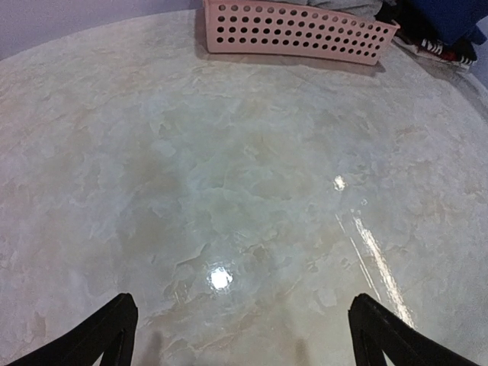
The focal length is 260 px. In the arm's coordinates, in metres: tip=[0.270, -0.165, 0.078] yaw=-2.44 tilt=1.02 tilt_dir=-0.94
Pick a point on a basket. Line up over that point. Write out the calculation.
Basket: pixel (297, 34)
Spot straight below the gripper: (230, 320)
Error right in the picture ≈ 0.078 m
Error up in the picture ≈ 0.325 m
Picture right, in the arm's axes = (cos(yaw), sin(yaw)) = (cos(-2.44), sin(-2.44)) = (-0.764, -0.645)
Picture up, in the arm's axes = (-sin(yaw), cos(yaw)) = (0.645, -0.764)
Move = error right × picture right + error up × picture up = 0.078 × (-0.764, -0.645) + 0.325 × (0.645, -0.764) = (0.150, -0.299) m
New position = tip + move = (0.270, -0.165) + (0.150, -0.299) = (0.420, -0.464) m
Distance to move = √(0.150² + (-0.299)²) = 0.335 m
Lined up to begin with (within 0.02 m)? 0.335 ≥ 0.02, so no
